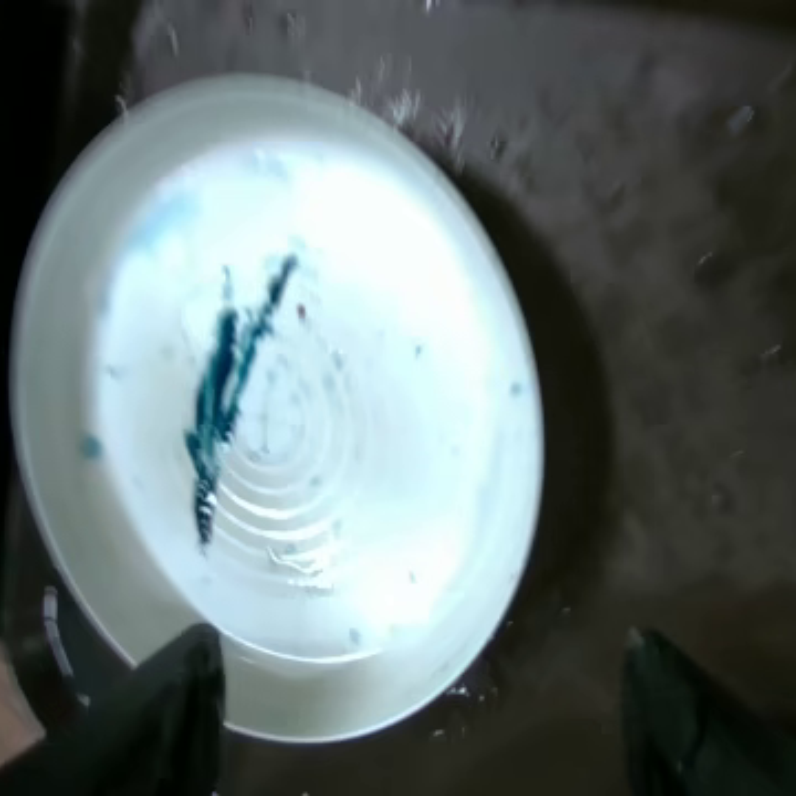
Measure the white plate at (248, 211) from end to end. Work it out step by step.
Actual size ≈ 18.9 cm
Edge pixels: (278, 80), (278, 737)
Size in pixels = 737 - 80 = 657 px
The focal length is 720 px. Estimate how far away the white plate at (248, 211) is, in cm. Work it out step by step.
Distance = focal length × actual size / size in pixels = 720 × 18.9 / 657 = 20.7 cm
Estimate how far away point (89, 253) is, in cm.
23.2
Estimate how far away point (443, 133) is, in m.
0.190
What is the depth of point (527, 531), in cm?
18.1
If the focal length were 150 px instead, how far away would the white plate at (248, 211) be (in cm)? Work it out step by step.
Distance = focal length × actual size / size in pixels = 150 × 18.9 / 657 = 4.3 cm
